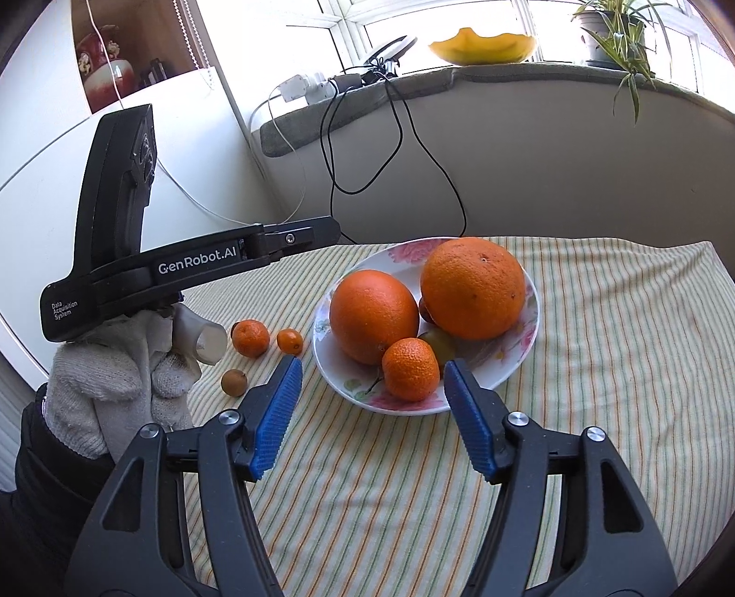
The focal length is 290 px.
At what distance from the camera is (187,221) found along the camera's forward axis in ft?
1.490

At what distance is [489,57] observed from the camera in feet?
0.928

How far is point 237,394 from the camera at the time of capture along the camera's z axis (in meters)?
0.236

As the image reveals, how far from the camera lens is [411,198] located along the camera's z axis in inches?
19.87

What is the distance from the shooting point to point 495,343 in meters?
0.184

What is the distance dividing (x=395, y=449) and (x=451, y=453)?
0.036 m

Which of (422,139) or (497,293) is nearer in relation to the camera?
(497,293)

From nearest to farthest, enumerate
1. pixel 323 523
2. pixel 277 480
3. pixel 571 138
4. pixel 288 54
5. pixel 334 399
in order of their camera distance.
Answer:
pixel 323 523, pixel 277 480, pixel 334 399, pixel 571 138, pixel 288 54

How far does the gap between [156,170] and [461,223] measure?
1.903 feet

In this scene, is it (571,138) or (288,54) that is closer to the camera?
(571,138)

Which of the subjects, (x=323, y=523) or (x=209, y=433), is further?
(x=323, y=523)

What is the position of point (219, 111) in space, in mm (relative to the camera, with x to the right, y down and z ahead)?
(-322, -400, 458)

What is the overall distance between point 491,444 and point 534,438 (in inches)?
0.51

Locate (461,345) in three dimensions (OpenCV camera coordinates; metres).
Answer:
(0.066, 0.033, 0.192)

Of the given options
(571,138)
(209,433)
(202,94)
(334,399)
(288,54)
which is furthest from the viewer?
(288,54)

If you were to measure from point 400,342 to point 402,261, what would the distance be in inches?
5.03

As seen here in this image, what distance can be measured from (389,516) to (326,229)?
7.10 inches

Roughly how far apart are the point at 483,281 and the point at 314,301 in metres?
0.200

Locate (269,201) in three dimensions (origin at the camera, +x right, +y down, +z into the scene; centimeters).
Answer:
(-23.8, -23.3, 63.2)

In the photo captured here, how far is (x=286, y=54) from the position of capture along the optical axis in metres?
0.560

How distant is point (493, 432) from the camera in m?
0.070

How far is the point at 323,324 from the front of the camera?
238mm

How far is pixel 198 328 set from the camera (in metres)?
0.122
